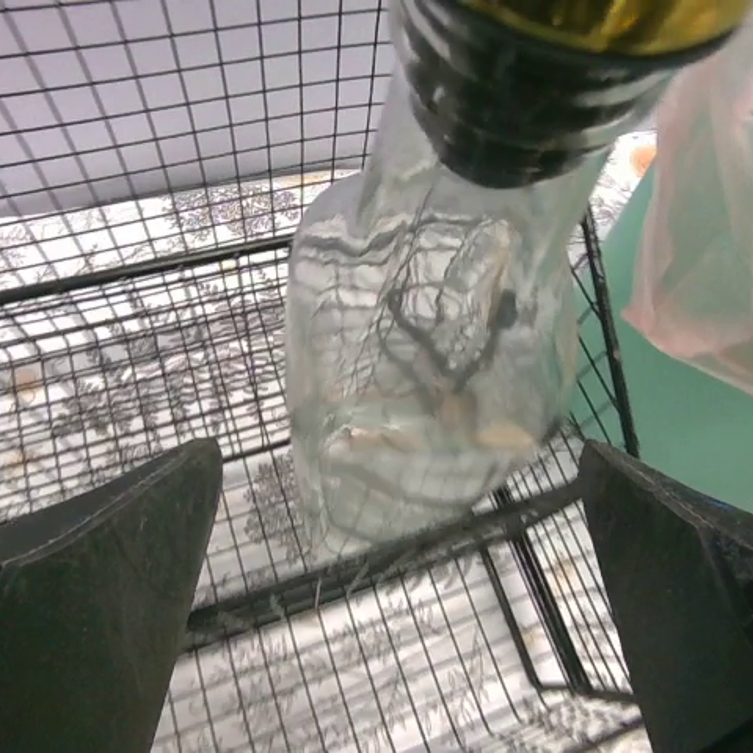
Which direction and how far sideways to align the fingertips with the gold cap? [centimetres]
Answer:
right by 1.9 cm
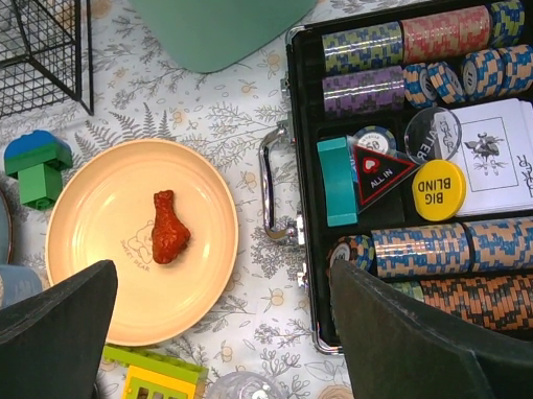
Which direction and how far sideways to align the fingertips with the poker chip case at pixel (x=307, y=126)? [centimetres]
Answer:
right by 7.2 cm
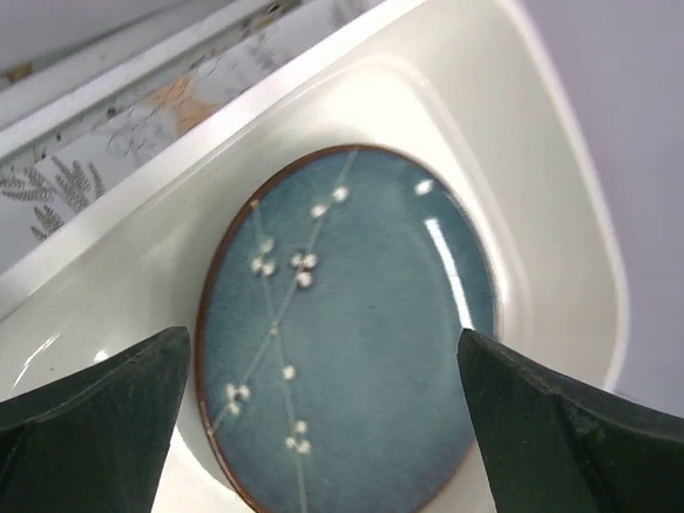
Which direction and how far sideways to align the fingertips with the blue plate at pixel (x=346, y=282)? [centimetres]
Answer:
right by 1.1 cm
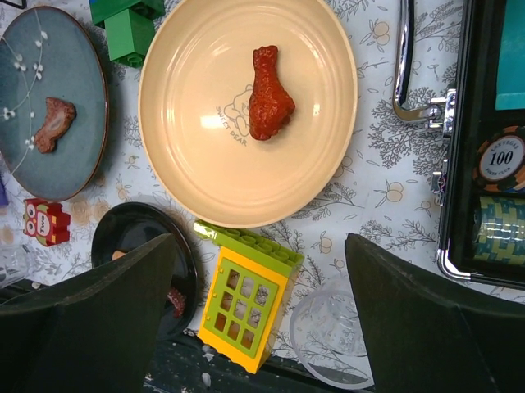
Which direction and how far sideways to align the fingertips with the yellow plate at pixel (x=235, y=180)? [centimetres]
Answer:
left by 2.3 cm
